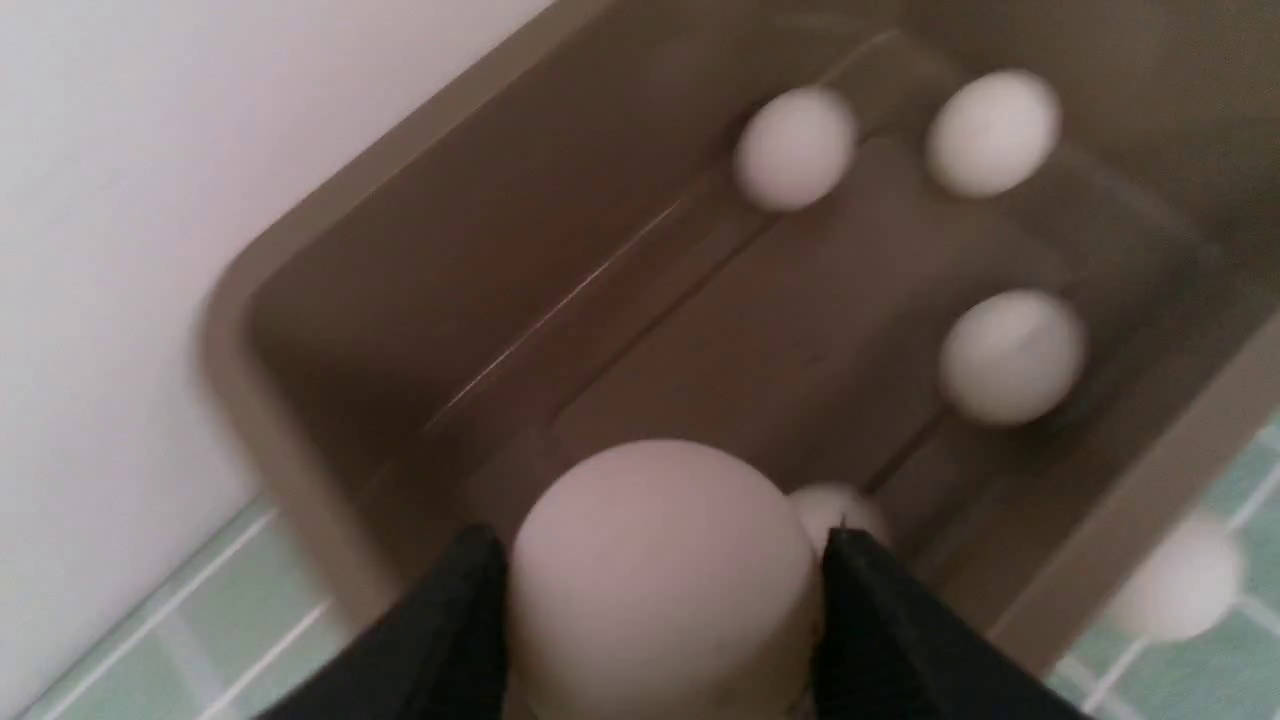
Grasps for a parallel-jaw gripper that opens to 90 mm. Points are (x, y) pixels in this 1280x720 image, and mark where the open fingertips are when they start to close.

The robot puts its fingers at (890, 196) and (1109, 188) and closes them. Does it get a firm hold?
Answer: No

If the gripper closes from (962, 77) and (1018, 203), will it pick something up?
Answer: Yes

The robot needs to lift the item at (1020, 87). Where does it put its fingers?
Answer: [[905, 124], [1078, 156]]

